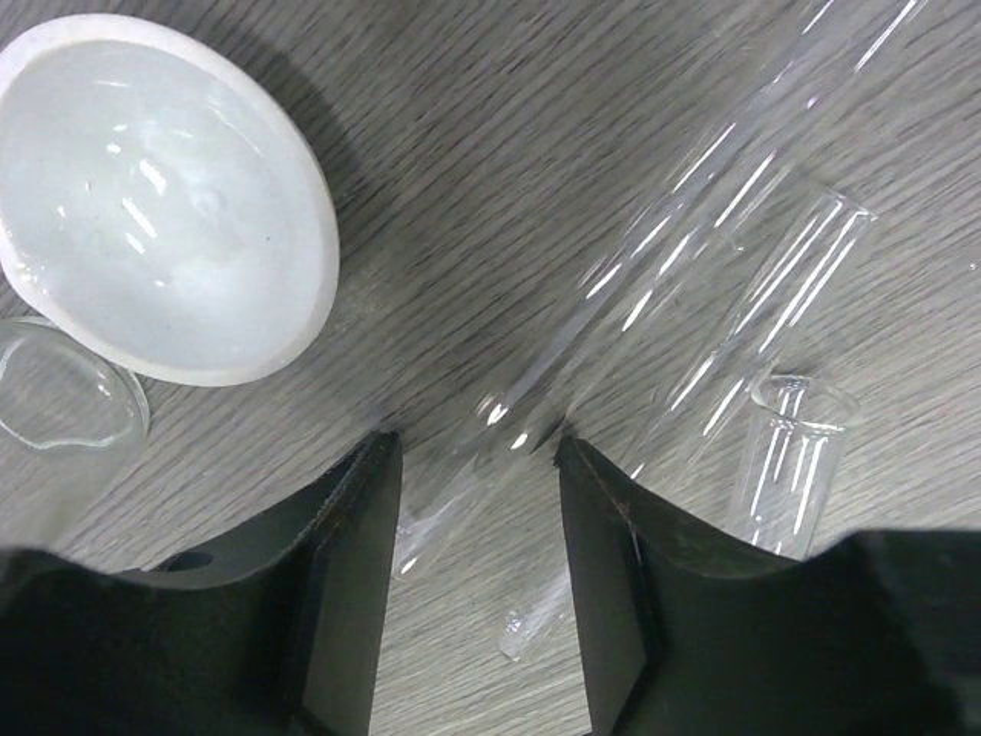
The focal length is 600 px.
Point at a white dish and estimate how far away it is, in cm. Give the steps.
Position in the image: (169, 230)
Edges: (169, 29), (169, 381)
Span in pixels = 381 - 29 = 352 px
Physical span ≈ 6.4 cm
Depth = focal length * physical span / span in pixels = 600 * 6.4 / 352 = 10.9 cm
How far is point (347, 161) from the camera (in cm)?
12.1
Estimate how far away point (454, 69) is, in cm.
11.2
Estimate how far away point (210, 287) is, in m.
0.118
